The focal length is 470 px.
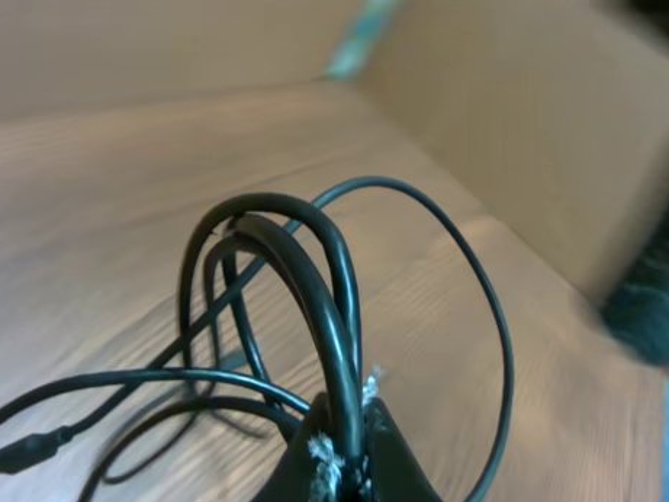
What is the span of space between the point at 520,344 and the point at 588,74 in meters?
0.419

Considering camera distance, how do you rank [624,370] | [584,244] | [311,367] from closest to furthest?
[311,367] < [624,370] < [584,244]

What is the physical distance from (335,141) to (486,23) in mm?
312

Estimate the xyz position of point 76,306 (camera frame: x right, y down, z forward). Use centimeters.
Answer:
(-20.9, 4.5, 39.2)

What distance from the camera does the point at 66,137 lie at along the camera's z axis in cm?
50.0

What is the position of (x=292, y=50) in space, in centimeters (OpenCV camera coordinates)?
(-6.5, -31.6, 74.3)

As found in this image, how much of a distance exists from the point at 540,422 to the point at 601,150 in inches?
17.07

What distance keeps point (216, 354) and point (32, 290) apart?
153 mm

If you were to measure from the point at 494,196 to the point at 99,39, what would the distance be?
646mm

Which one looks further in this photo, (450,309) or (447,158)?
(447,158)

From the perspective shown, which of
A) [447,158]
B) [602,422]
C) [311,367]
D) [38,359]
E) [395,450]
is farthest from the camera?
[447,158]

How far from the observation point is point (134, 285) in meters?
0.428

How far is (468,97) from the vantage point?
0.808 m

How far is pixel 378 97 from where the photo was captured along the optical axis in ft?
2.995

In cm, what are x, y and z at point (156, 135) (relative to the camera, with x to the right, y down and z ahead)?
(-21.0, -13.6, 56.7)

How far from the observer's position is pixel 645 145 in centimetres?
67.7

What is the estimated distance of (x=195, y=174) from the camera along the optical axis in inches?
21.77

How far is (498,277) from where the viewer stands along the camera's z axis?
71.8 centimetres

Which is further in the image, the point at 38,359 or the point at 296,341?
the point at 296,341

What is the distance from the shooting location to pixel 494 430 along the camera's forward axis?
1.676 ft

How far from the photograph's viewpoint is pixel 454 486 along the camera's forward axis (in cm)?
44.2

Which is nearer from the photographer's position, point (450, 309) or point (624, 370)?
point (450, 309)

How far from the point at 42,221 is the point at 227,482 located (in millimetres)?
276
